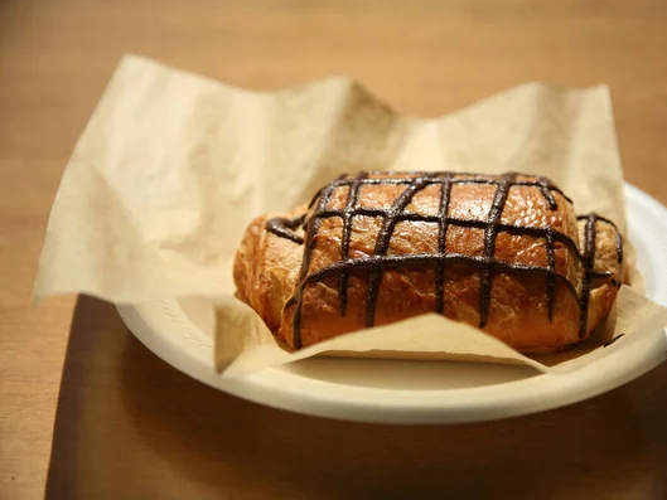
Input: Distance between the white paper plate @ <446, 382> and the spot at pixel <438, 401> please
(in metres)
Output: 0.027 metres
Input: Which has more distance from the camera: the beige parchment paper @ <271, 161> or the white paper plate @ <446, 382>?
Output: the beige parchment paper
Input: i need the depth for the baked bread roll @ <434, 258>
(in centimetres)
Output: 42.8 centimetres
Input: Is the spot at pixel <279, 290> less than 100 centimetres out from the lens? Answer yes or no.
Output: yes
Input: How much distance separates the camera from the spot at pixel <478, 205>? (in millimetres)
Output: 443 millimetres
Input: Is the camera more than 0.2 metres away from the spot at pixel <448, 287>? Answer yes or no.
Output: yes
